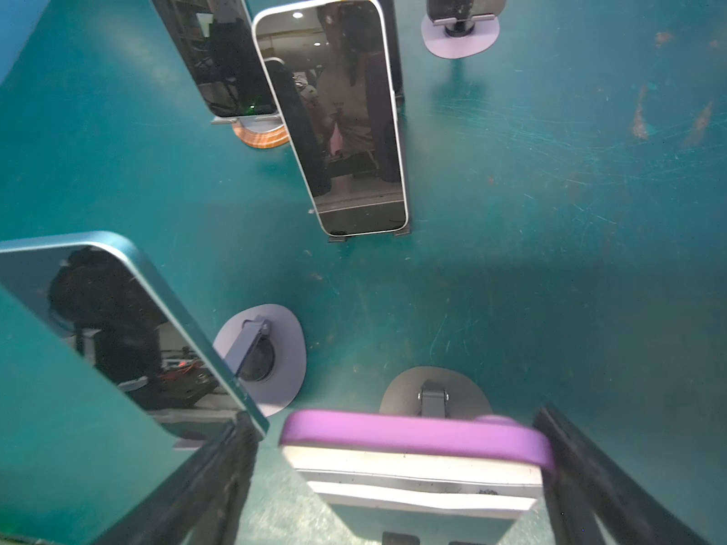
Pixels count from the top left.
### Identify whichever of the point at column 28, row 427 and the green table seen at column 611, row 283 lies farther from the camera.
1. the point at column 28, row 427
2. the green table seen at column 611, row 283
1

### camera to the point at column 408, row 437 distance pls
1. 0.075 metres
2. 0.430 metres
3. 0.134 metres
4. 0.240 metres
1

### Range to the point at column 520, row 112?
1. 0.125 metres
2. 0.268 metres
2

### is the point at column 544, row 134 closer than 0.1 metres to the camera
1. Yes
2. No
2

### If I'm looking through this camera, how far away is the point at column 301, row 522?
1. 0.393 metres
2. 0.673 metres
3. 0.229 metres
3

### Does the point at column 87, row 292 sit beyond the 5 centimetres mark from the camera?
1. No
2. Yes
2

